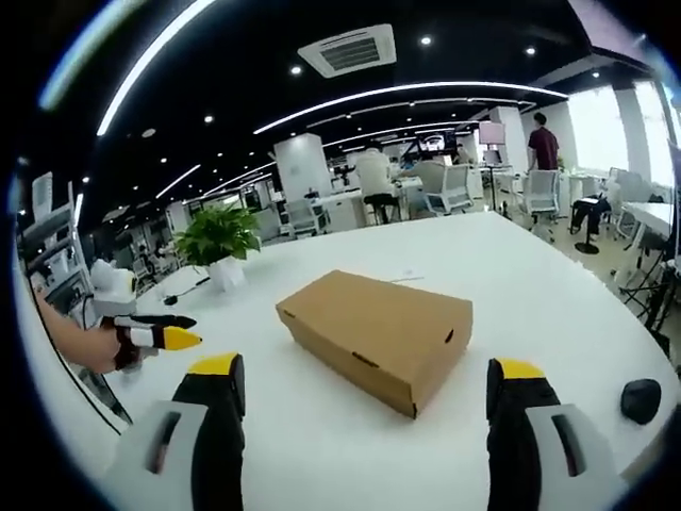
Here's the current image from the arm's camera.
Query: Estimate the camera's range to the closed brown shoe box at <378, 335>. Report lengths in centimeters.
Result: 26.1
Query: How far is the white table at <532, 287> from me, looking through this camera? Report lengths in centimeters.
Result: 38.6
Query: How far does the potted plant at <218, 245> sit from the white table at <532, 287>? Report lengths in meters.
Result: 0.930
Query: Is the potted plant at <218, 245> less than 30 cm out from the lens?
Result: No.
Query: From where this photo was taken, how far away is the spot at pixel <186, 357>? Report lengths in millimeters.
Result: 403
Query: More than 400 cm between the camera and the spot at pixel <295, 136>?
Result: Yes.
